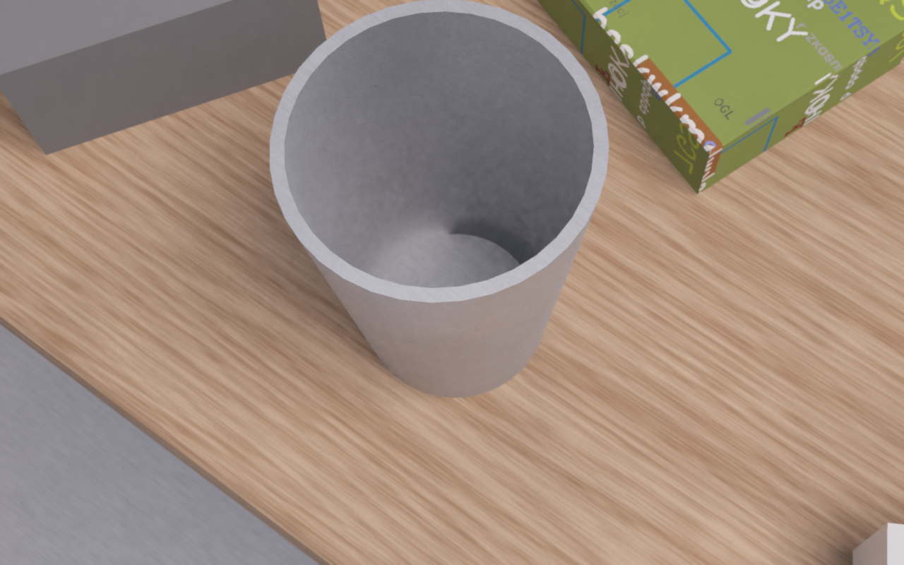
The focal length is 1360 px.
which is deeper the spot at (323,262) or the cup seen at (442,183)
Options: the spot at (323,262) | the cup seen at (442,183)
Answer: the cup seen at (442,183)
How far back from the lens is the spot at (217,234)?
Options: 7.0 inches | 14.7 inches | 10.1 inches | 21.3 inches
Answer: 14.7 inches
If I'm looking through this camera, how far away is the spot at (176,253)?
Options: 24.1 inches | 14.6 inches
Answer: 14.6 inches
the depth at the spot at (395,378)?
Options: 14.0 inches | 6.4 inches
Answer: 14.0 inches
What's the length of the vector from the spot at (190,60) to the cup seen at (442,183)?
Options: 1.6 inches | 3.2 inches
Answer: 3.2 inches
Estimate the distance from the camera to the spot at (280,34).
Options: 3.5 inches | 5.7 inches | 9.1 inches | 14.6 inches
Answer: 14.6 inches
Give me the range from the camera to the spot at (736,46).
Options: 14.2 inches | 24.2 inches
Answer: 14.2 inches
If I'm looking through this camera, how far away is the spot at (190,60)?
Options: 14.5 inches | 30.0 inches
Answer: 14.5 inches
